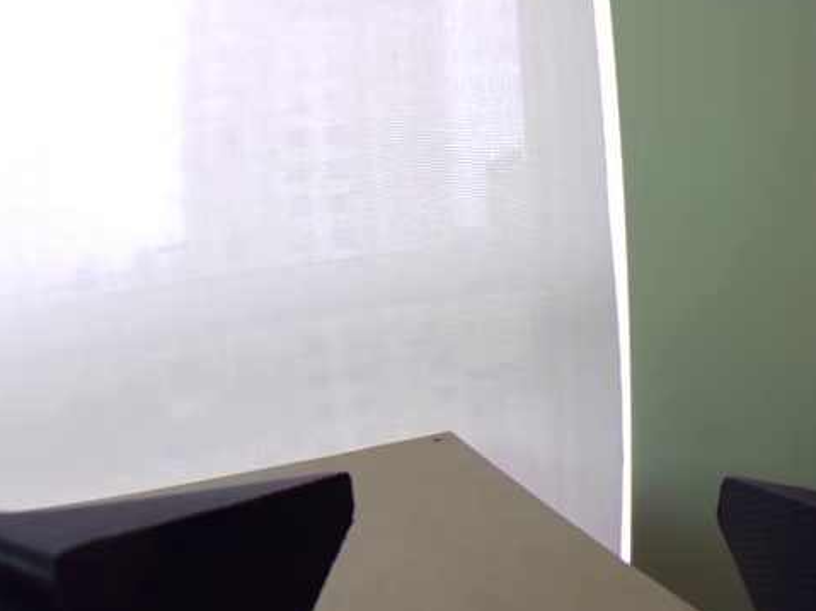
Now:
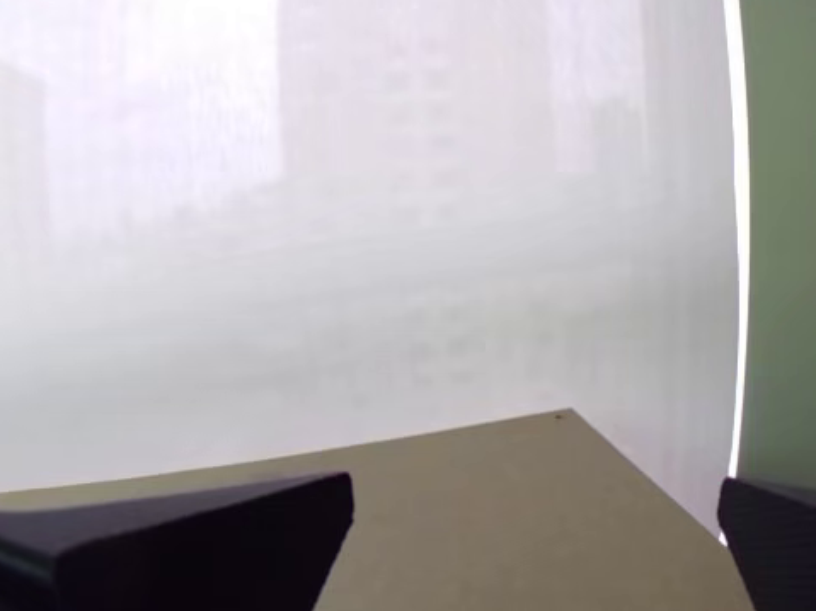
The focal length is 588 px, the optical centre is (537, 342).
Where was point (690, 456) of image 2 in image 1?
[582, 475]
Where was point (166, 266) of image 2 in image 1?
[66, 303]
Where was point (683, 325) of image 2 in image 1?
[567, 348]
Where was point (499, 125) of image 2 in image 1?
[378, 159]
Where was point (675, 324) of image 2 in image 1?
[559, 347]
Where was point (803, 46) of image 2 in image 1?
[675, 73]
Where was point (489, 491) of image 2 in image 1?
[378, 508]
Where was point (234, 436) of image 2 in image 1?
[134, 473]
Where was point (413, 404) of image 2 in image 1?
[305, 436]
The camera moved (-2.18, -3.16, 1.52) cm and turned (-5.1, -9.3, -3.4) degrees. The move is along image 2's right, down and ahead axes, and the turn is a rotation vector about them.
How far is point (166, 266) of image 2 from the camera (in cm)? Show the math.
In image 1: (66, 303)
Lens distortion: too large to triangulate
Depth by eye ≈ 48.5 cm
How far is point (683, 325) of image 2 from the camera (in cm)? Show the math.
In image 1: (567, 348)
Lens distortion: small
Without the rotation = (567, 348) rotated by (5.1, 9.3, 3.4) degrees = (666, 300)
Parallax in y = 300 - 325 = -25 px
Pixels from centre = 300 - 342 = -42 px
Depth = (focal length * move down - pixels from centre * move ahead) / parallax = (588 * (-3.16) - (-42) * 1.52) / (-25) = (-1858.08 - (-63.84)) / (-25) = -1794.24 / (-25) = 71.8 cm
